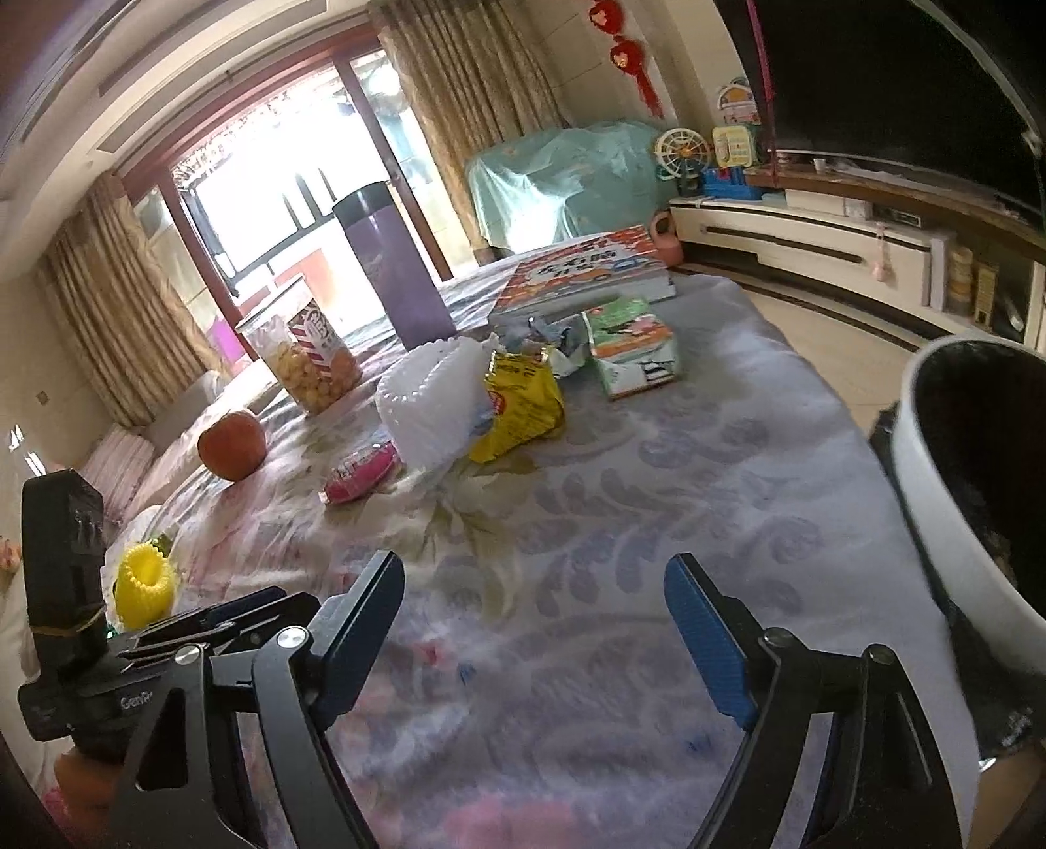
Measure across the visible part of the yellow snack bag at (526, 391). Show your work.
Physical size ≈ 5.2 cm
Endpoints: (514, 449), (534, 357)
Size in the image = sqrt((534 - 514)^2 + (449 - 357)^2) = 94 px
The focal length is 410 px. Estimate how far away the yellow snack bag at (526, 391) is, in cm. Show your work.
Distance = focal length * physical size / size in the image = 410 * 5.2 / 94 = 22.7 cm
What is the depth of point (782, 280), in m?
1.15
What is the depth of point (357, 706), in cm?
14.4
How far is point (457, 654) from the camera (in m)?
0.15
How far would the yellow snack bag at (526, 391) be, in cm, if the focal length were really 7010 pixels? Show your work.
Distance = focal length * physical size / size in the image = 7010 * 5.2 / 94 = 387.8 cm
